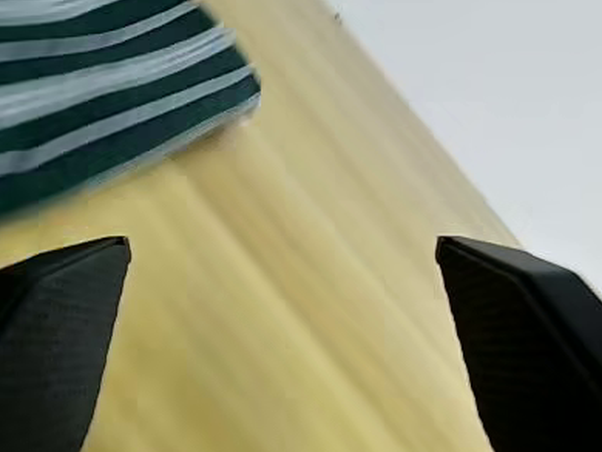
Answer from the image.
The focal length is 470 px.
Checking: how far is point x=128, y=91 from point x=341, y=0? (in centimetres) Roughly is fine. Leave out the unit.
48
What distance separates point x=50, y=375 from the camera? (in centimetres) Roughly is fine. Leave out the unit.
7
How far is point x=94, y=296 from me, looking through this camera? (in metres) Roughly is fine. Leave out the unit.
0.09
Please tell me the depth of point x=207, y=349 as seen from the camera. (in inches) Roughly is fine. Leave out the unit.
6
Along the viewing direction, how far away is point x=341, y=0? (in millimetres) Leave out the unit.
590
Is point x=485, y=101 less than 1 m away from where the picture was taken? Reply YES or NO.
YES
